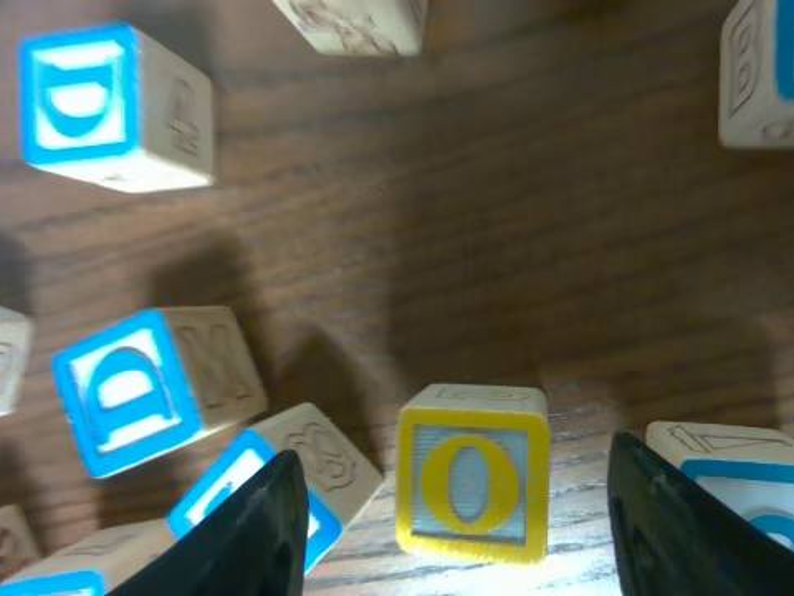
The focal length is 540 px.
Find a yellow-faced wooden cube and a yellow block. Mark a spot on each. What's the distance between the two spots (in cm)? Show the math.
Yellow-faced wooden cube: pixel (475, 437), depth ≈ 10.4 cm
Yellow block: pixel (468, 540), depth ≈ 10.4 cm
Offset in the image plane ≈ 2.0 cm
Depth offset = 10.4 − 10.4 = 0.0 cm
Straight-line distance = √(offset in the image plane² + depth offset²) = √(2.0² + 0.0²) = 2.0 cm
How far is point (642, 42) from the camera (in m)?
0.130
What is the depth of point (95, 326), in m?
0.155
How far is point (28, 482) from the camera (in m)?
0.158
